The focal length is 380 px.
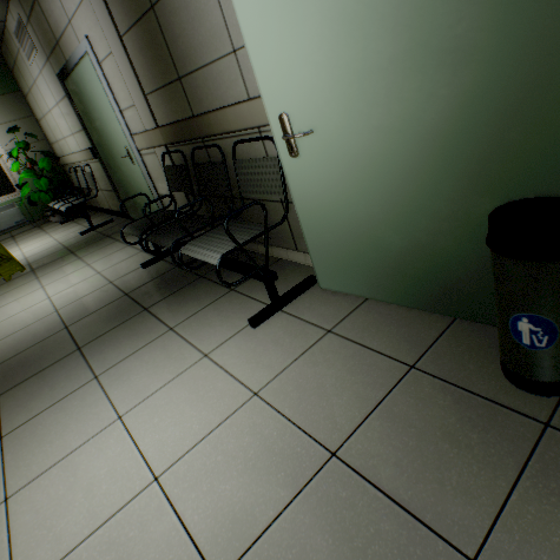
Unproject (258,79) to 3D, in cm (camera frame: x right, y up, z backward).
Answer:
(-10, 99, -178)

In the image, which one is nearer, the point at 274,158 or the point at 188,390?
the point at 188,390

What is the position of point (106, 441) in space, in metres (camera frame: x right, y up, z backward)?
(-0.79, -0.73, -1.83)

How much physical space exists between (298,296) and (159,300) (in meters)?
1.22

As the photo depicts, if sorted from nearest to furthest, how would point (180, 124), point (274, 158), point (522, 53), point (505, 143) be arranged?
point (522, 53) < point (505, 143) < point (274, 158) < point (180, 124)

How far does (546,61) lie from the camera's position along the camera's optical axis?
1.01 m

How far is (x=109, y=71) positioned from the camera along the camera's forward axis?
374 centimetres

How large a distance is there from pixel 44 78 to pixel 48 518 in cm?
650

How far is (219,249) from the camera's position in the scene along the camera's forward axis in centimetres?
221

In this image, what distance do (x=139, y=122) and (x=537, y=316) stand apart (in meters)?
3.88

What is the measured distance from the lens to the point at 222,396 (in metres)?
1.84

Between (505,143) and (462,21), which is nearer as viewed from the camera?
(462,21)

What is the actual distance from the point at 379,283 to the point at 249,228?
898 mm

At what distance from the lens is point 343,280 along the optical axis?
2.15 meters

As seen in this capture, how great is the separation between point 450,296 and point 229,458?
1.16 meters

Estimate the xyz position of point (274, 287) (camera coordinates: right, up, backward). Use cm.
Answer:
(-3, -3, -227)

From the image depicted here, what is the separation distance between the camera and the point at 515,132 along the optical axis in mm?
1158

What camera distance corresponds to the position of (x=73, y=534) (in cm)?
147

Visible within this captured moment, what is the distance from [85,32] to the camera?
3.69 meters

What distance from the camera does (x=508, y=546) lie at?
39.9 inches

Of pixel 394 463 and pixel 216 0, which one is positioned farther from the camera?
pixel 216 0

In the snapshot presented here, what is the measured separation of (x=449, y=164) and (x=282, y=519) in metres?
1.35

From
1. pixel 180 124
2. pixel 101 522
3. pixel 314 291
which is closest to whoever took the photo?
pixel 101 522
